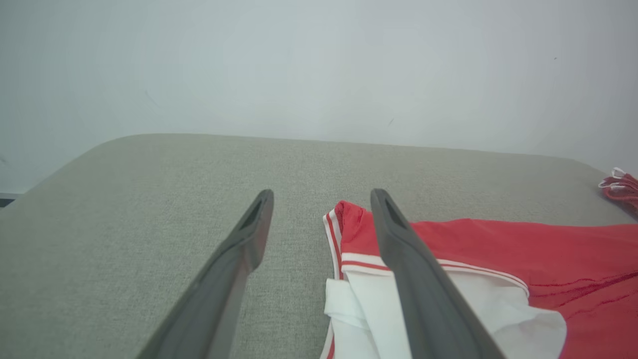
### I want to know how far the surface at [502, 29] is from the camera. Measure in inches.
The camera is 20.5 in from the surface at [502, 29].

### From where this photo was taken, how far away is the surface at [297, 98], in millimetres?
Depth: 577 mm.

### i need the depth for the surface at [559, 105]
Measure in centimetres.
62.6 cm from the camera.

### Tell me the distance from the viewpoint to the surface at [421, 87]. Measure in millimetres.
I'd estimate 582 mm.

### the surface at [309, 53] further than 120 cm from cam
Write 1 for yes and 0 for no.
0

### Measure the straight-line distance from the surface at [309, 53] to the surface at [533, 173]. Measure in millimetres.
That's roughly 498 mm.

